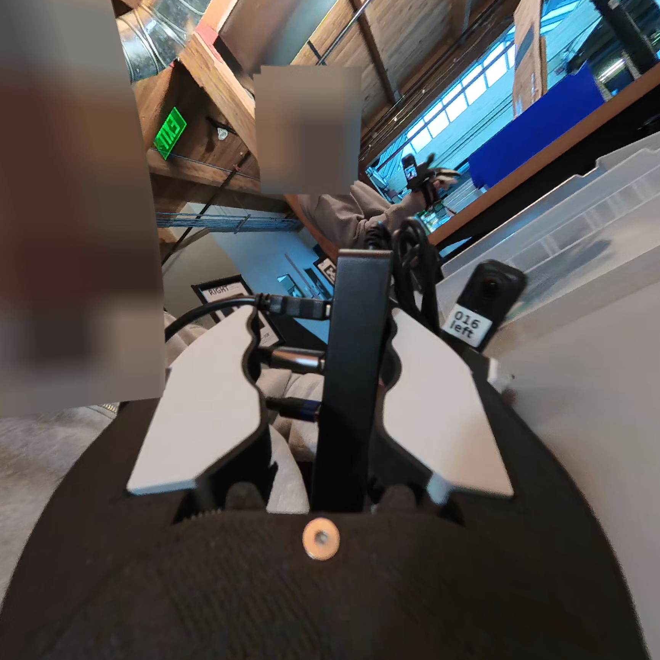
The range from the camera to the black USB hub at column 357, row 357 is 11.9 cm.
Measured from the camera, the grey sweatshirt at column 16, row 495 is 18.9 cm away.
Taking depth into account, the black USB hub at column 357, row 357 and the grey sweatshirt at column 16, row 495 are 23.8 cm apart.
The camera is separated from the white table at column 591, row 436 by 19.8 cm.
